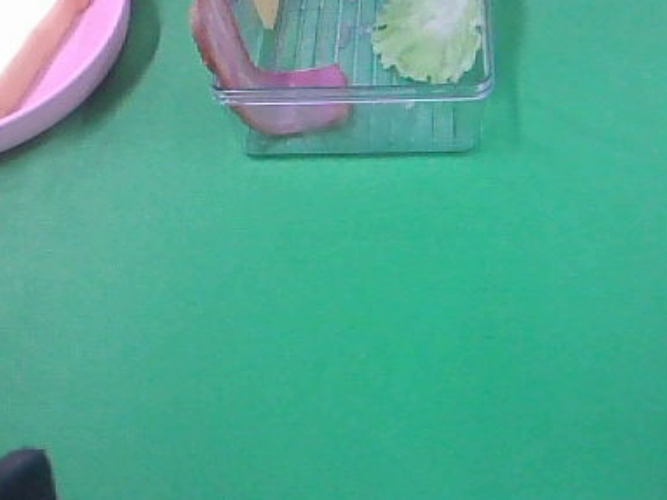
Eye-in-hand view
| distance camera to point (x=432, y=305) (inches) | 15.2 |
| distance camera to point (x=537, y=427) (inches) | 13.7 |
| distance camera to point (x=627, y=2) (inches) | 19.3 |
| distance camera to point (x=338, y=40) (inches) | 19.5 |
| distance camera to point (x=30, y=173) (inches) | 18.1 |
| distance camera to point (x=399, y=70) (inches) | 18.6 |
